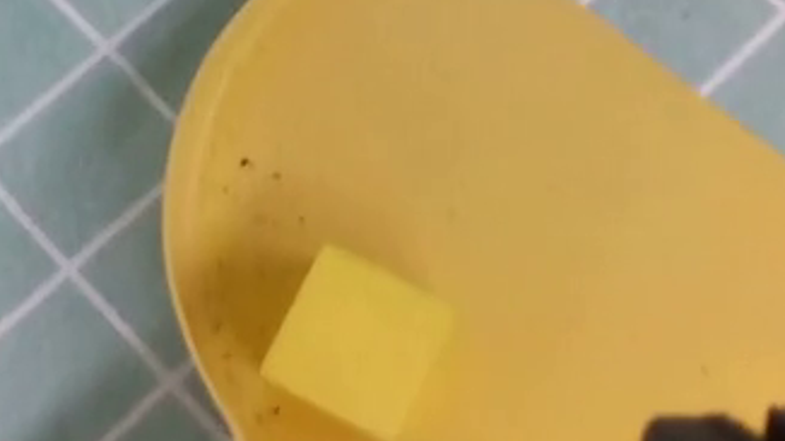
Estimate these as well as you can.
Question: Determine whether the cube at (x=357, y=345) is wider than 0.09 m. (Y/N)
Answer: N

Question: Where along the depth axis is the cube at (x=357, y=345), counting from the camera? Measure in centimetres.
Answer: 36.4 cm

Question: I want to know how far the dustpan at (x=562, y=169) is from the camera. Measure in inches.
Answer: 15.5 in

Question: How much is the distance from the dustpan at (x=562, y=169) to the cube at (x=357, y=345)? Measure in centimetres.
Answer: 7.8 cm

